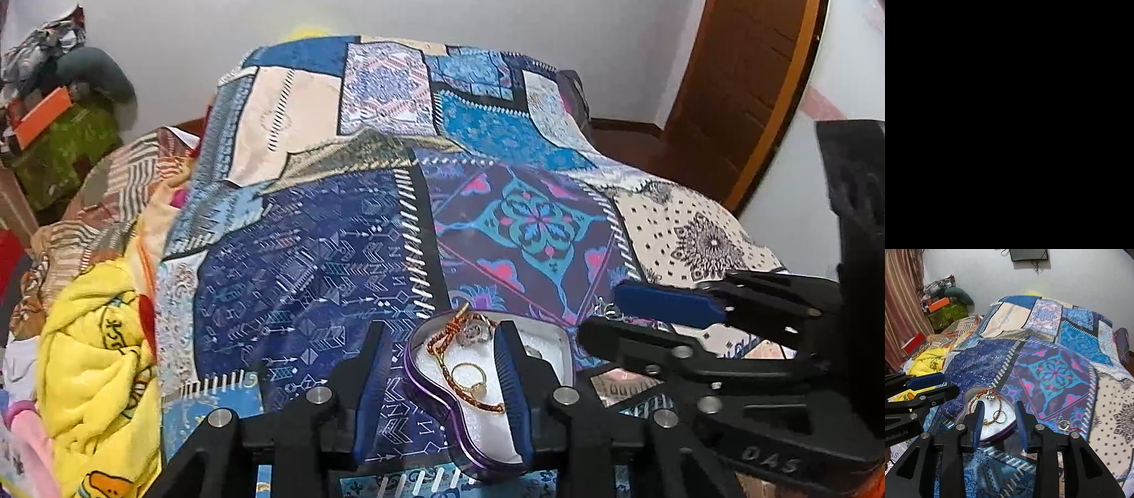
Determine whether the spot at (932, 317) or the box at (962, 413) is closer to the camera.
the box at (962, 413)
Estimate the distance that separates the box at (962, 413) and the spot at (993, 458). Measure in centimetres.
about 8.8 centimeters
Need depth of the spot at (954, 297) from the camera. Measure in centimetres.
about 120.0 centimeters
Is distance camera to the spot at (908, 310) smaller than 69 centimeters? True or false?
false
Tell me if the spot at (1045, 363) is farther away than the spot at (1082, 401). True or false?
true
